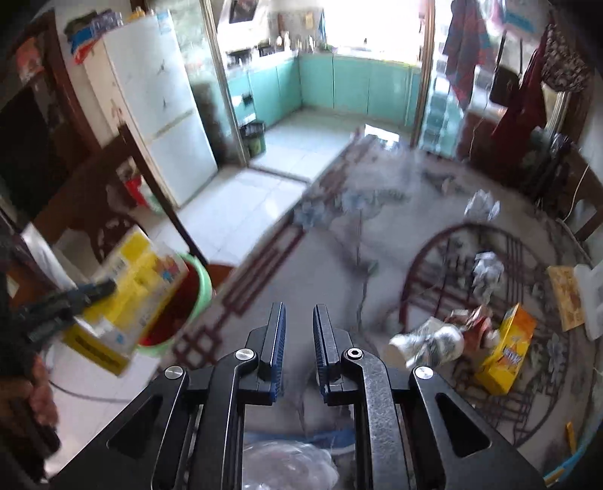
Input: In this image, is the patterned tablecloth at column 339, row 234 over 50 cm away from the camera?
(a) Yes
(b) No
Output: b
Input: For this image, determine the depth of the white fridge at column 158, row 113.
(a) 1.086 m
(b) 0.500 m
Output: a
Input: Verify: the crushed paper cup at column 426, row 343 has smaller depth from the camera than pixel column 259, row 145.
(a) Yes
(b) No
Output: a
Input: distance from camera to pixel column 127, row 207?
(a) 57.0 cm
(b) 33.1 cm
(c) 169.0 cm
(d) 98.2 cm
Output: c
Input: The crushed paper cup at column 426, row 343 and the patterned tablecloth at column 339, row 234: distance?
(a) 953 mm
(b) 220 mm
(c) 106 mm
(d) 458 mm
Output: b
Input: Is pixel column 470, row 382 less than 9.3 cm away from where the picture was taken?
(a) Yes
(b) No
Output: b
